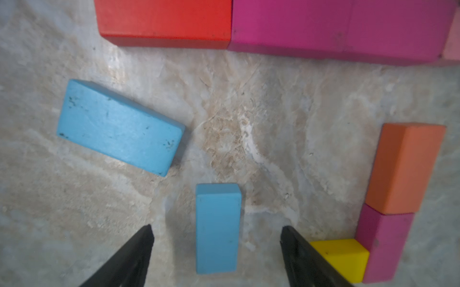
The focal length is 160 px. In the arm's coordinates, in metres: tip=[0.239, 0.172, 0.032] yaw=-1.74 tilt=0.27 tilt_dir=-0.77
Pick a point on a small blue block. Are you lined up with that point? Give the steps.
Small blue block: pixel (217, 228)
Going straight down, the gripper lands at: (218, 223)
Error right in the picture ≈ 0.000 m
Error up in the picture ≈ -0.004 m
Picture right, in the arm's axes = (cos(yaw), sin(yaw)) = (cos(-1.74), sin(-1.74)) = (-0.168, -0.986)
Picture up, in the arm's axes = (-sin(yaw), cos(yaw)) = (0.986, -0.168)
Move = error right * picture right + error up * picture up = 0.000 * (-0.168, -0.986) + (-0.004) * (0.986, -0.168) = (-0.004, 0.001) m
New position = tip + move = (0.239, 0.172) + (-0.004, 0.001) = (0.235, 0.173) m
Distance to move = sqrt((-0.004)^2 + 0.001^2) = 0.004 m
Lined up (within 0.02 m)? 0.004 < 0.02, so yes
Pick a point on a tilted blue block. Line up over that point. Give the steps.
Tilted blue block: pixel (119, 126)
Going straight down, the gripper lands at: (218, 223)
Error right in the picture ≈ -0.052 m
Error up in the picture ≈ 0.060 m
Picture right, in the arm's axes = (cos(yaw), sin(yaw)) = (cos(-1.74), sin(-1.74)) = (-0.168, -0.986)
Picture up, in the arm's axes = (-sin(yaw), cos(yaw)) = (0.986, -0.168)
Move = error right * picture right + error up * picture up = -0.052 * (-0.168, -0.986) + 0.060 * (0.986, -0.168) = (0.068, 0.041) m
New position = tip + move = (0.239, 0.172) + (0.068, 0.041) = (0.307, 0.213) m
Distance to move = sqrt(0.068^2 + 0.041^2) = 0.079 m
Lined up to begin with (within 0.02 m)? 0.079 >= 0.02, so no
